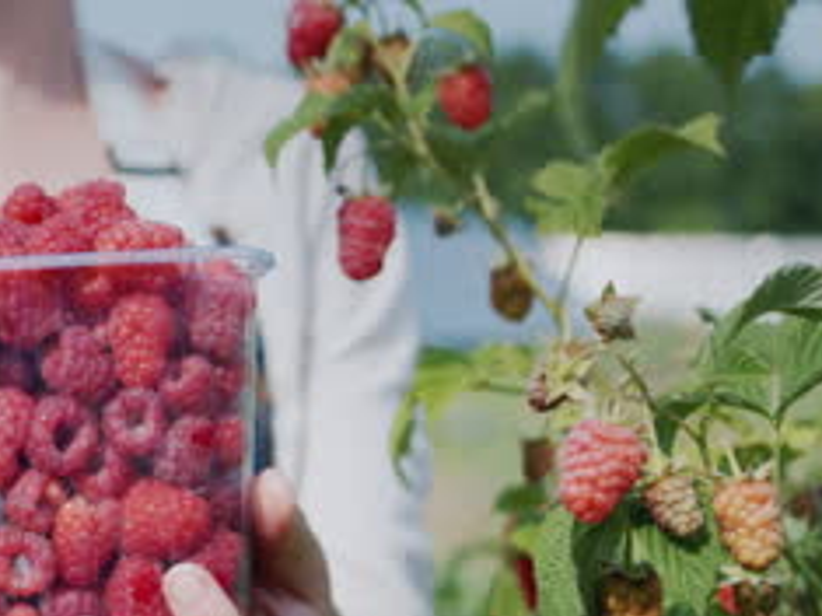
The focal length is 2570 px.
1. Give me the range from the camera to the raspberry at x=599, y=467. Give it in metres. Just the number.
0.637
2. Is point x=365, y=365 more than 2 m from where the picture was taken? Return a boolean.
false
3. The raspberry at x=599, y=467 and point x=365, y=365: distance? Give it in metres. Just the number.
0.466
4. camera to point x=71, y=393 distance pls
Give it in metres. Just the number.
0.701
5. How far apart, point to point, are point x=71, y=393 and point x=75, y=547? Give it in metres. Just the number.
0.042
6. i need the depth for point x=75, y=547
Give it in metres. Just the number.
0.704
